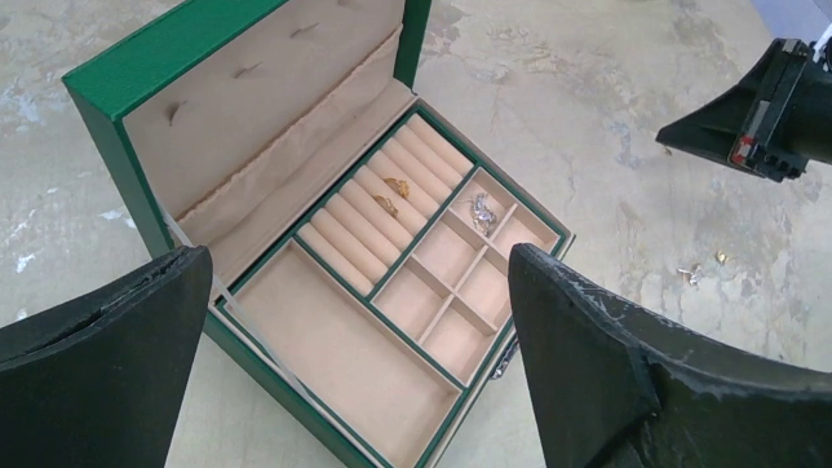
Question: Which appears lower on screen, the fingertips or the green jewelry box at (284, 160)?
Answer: In the photo, the fingertips appear lower than the green jewelry box at (284, 160).

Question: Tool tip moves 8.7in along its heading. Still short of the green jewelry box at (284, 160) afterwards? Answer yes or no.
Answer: No

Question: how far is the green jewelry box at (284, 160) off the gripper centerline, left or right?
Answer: 56mm to the left, roughly.

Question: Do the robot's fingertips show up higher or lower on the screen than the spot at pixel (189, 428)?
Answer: In the photo, the robot's fingertips appear higher than the spot at pixel (189, 428).

